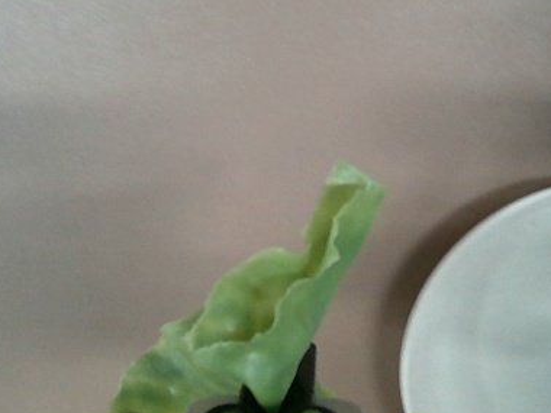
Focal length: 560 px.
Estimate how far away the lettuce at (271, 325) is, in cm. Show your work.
True size ≈ 2.8 cm
Endpoints: (225, 276), (301, 357)
Size in pixels = √((301 − 225)² + (357 − 276)²) = 111 px
Depth = focal length × true size / size in pixels = 560 × 2.8 / 111 = 14.1 cm
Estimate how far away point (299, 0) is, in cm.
27.0
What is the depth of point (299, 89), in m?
0.28
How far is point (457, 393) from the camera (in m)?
0.30
